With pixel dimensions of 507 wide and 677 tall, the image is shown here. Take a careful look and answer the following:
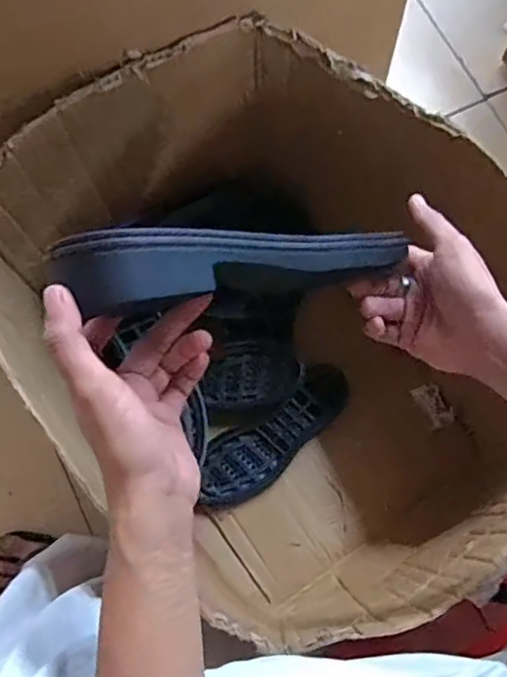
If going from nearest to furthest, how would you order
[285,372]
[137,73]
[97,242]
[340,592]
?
[97,242] → [137,73] → [340,592] → [285,372]

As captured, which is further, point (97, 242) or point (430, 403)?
point (430, 403)

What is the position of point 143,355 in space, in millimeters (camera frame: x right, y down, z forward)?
(-65, 11, 357)

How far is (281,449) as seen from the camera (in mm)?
774

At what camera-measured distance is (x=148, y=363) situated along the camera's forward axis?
35.6cm

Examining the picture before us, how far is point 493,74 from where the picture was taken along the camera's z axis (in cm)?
97.6

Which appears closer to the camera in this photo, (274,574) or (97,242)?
(97,242)

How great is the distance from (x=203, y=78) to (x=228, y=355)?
0.33 metres

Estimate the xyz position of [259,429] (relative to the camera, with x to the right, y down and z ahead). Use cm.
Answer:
(0.8, 11.9, 78.5)

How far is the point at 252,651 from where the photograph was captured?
43.5 centimetres

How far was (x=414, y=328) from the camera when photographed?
0.43 m

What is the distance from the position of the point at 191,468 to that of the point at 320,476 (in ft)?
1.60

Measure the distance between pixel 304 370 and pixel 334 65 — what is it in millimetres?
351

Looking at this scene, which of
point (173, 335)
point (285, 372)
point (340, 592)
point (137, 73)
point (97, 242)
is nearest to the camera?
point (97, 242)

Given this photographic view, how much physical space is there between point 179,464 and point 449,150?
413 mm

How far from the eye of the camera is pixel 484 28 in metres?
1.02

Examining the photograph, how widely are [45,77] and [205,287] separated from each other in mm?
404

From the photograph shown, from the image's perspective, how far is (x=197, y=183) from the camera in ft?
2.51

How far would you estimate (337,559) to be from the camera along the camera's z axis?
2.463 ft

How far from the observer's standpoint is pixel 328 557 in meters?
0.75

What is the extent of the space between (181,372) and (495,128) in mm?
794

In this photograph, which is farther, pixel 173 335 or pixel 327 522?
pixel 327 522

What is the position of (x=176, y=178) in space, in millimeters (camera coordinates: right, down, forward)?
(-92, -190, 751)
